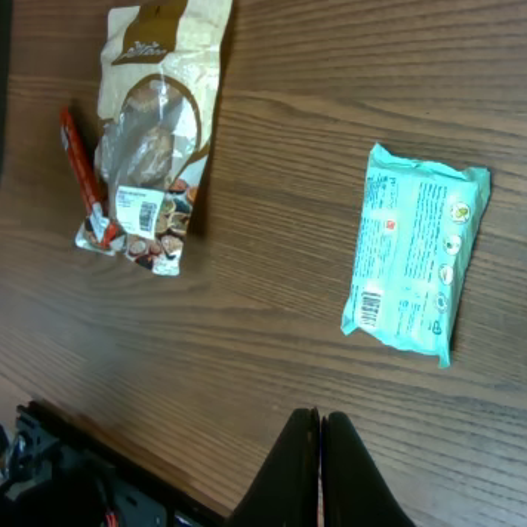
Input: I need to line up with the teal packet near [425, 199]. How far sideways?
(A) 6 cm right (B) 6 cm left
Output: A
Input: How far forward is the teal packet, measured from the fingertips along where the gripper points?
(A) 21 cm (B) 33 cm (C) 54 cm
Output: A
